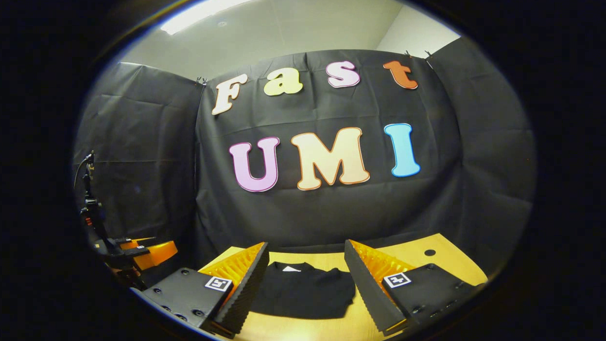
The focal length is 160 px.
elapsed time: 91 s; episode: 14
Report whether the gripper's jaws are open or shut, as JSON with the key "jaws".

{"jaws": "open"}

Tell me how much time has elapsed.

91 seconds

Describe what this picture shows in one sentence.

A fisheye view shows a gripper's two jaws on either side of a black garment on a yellowish table, with colourful letters spelling "Fast UMI" on a black curtain behind.

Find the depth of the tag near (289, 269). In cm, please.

49.6

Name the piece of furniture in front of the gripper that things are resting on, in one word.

Table

